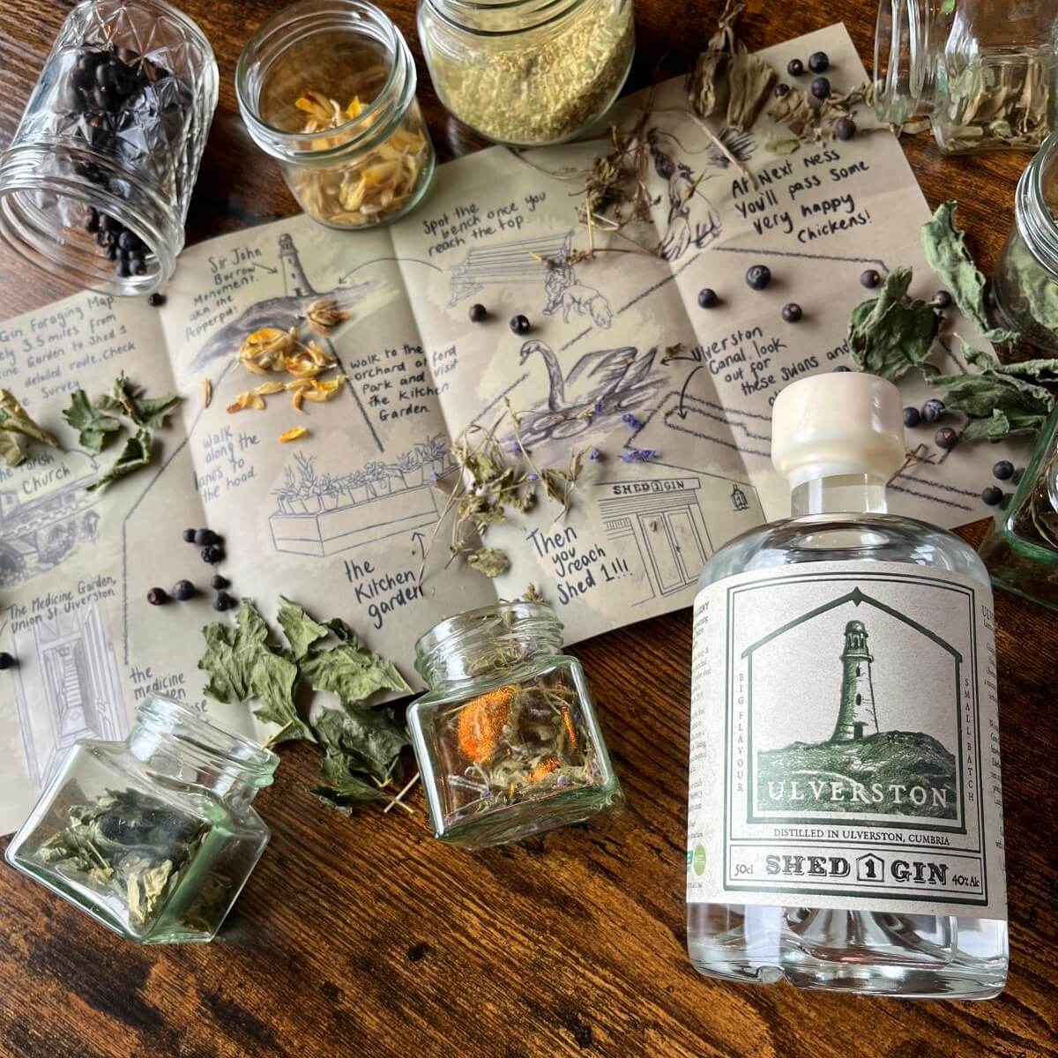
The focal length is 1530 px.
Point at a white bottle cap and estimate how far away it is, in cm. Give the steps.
Position in the image: (837, 428)
Edges: (771, 435), (903, 419)
Apparent size = √((903 - 771)² + (435 - 419)²) = 133 px
Real size ≈ 3.4 cm
Distance = focal length × real size / apparent size = 1530 × 3.4 / 133 = 39.1 cm
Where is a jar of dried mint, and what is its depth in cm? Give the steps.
Position in the image: (150, 826)
Edges: (48, 888), (271, 752)
Apparent size = √((271 - 48)² + (888 - 752)²) = 261 px
Real size ≈ 7.7 cm
Distance = focal length × real size / apparent size = 1530 × 7.7 / 261 = 45.1 cm
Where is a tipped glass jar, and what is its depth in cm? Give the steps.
Position in the image: (507, 729)
Edges: (481, 608), (528, 835)
Apparent size = √((528 - 481)² + (835 - 608)²) = 232 px
Real size ≈ 6.7 cm
Distance = focal length × real size / apparent size = 1530 × 6.7 / 232 = 44.2 cm
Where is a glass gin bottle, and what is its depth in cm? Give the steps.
Position in the image: (847, 728)
Edges: (830, 376), (856, 990)
Apparent size = √((856 - 830)² + (990 - 376)²) = 615 px
Real size ≈ 15.6 cm
Distance = focal length × real size / apparent size = 1530 × 15.6 / 615 = 38.8 cm
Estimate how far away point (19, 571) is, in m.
0.501
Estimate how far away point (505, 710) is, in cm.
44.1
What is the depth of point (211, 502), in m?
0.499
